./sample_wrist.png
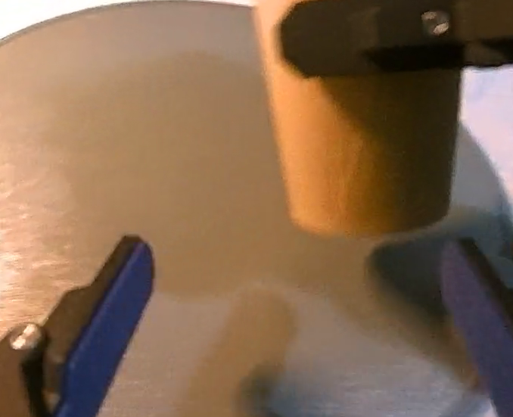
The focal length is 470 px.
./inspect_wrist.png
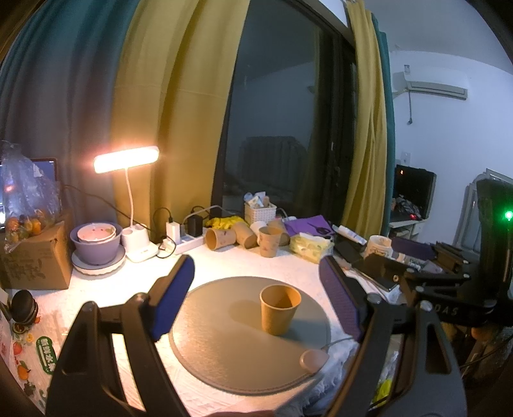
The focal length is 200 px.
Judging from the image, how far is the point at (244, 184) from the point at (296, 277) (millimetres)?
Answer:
523 millimetres
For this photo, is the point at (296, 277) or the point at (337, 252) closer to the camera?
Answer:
the point at (296, 277)
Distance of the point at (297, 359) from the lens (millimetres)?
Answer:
247 millimetres
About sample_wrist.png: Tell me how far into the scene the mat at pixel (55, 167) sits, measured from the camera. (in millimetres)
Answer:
189 millimetres
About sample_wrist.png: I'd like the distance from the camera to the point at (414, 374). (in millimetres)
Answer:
151 millimetres
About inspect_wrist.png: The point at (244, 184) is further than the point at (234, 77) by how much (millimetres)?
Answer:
224 millimetres
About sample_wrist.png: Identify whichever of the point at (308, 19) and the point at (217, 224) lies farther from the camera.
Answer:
the point at (217, 224)
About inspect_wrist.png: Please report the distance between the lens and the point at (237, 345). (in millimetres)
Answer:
275 millimetres
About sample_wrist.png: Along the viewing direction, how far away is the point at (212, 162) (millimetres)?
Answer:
207 millimetres
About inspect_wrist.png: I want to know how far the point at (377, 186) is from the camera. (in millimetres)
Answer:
1108 millimetres
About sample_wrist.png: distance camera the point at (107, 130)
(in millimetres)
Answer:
209 millimetres
